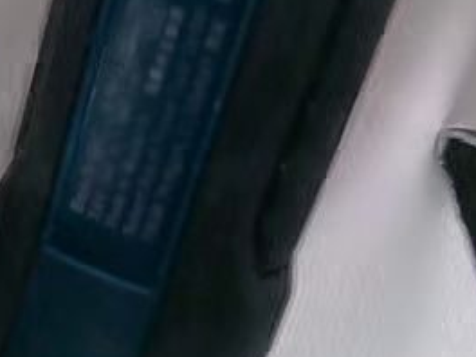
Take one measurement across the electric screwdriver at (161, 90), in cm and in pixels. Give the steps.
True size ≈ 3.5 cm
Opposite edges: (42, 44), (330, 155)
Size in the image = √((330 − 42)² + (155 − 44)²) = 309 px
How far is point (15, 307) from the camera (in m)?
0.08
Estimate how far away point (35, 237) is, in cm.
7.8
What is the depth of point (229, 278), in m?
0.08
